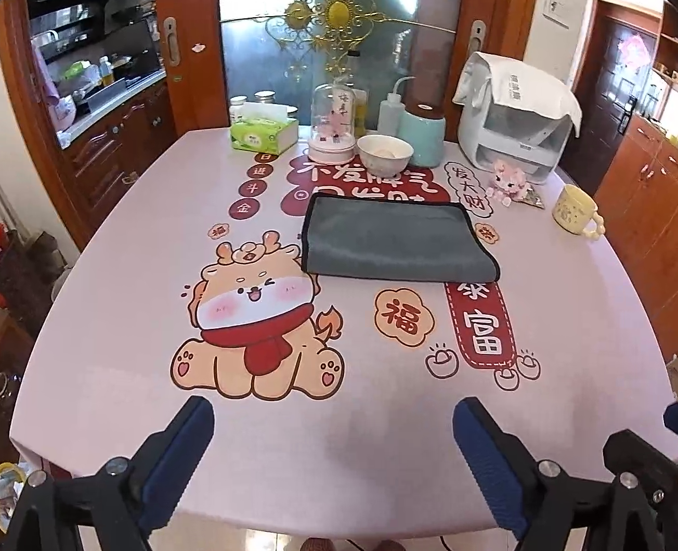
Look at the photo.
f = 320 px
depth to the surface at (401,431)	31 cm
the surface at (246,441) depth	29 cm
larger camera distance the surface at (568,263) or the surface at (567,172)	The surface at (567,172)
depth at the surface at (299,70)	74 cm
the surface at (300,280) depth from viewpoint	44 cm
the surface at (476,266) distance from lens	45 cm
